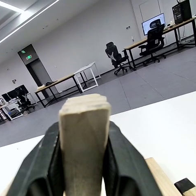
I'm wondering how far point (160, 186) is from the leg at (80, 167). Report lengths in metres. Number only.
0.182
I'm wondering how far point (188, 96) is from point (1, 166). Report lengths in metres. Number only.
0.720
I'm wondering how far point (51, 138) is from point (177, 159). Report lengths in metres. Number only.
0.261
